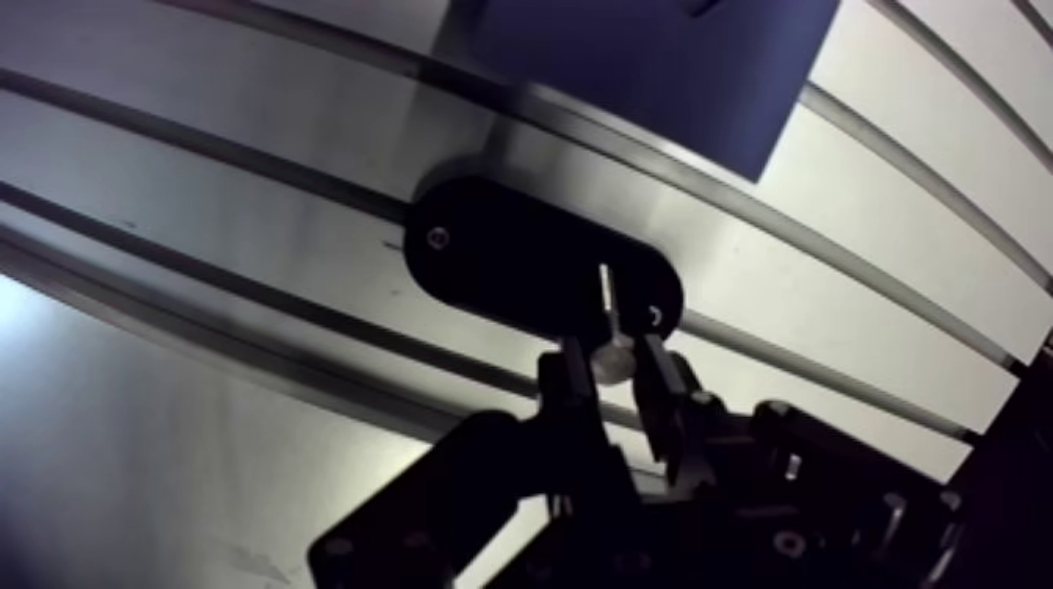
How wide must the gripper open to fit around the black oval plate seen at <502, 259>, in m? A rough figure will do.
0.04 m
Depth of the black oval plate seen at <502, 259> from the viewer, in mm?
205 mm
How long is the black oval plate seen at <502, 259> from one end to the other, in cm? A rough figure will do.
10 cm
